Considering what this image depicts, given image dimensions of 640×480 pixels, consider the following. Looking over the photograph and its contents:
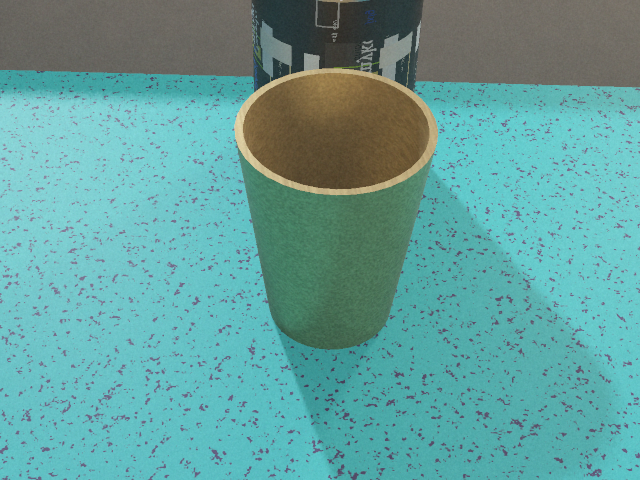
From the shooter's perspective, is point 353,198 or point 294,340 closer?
point 353,198

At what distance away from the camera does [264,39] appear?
0.448m

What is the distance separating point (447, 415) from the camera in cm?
40.4

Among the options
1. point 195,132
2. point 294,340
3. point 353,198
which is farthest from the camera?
point 195,132

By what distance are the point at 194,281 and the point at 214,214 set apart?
42 millimetres

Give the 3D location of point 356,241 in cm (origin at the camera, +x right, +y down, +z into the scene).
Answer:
(1.3, 0.1, 37.4)

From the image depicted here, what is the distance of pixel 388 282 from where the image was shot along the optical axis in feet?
1.333

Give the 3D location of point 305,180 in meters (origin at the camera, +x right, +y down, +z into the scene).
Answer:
(-0.006, -0.024, 0.430)

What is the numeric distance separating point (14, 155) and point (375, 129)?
0.636 ft

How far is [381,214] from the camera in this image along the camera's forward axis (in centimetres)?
36.7

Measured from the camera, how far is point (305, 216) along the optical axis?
1.195 feet

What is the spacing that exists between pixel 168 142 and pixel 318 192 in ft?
0.600

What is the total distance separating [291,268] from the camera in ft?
1.283

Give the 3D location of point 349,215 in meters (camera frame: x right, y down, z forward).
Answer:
(0.010, -0.008, 0.362)

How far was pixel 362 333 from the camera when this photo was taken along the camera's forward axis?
0.422m

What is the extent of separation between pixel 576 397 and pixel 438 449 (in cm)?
6.1

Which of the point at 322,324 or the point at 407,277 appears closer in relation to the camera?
the point at 322,324

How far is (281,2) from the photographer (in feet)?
1.397

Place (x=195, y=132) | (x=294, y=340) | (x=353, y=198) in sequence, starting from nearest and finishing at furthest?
(x=353, y=198)
(x=294, y=340)
(x=195, y=132)

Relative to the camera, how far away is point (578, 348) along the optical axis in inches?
16.87

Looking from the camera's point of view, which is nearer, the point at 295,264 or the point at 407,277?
the point at 295,264

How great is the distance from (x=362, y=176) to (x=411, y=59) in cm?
6.4
